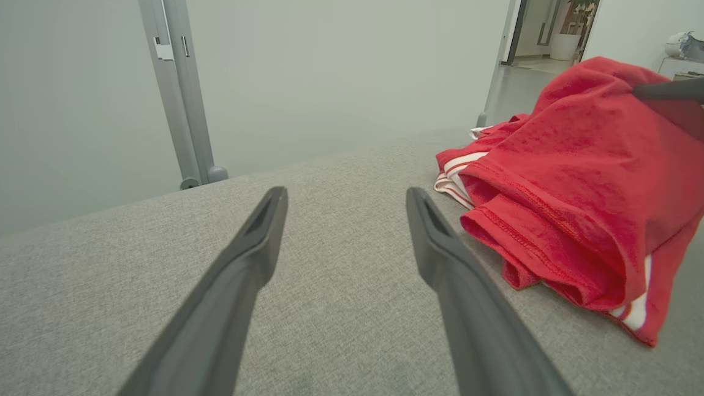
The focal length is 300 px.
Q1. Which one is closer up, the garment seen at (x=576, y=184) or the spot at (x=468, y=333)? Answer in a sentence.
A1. Pretty sure it's the spot at (x=468, y=333).

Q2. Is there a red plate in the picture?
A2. No, there isn't one.

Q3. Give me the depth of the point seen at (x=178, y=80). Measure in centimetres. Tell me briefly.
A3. 51.9 cm.

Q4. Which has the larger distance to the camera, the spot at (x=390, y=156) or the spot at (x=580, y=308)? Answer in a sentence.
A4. The spot at (x=390, y=156) is the more distant one.

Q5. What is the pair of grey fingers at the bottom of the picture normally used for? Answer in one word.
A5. Gripping

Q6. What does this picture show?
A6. A red piece of fabric with white stripes is held at the right over a grey fabric-like surface, with two gripper fingers in front and pale panels behind.

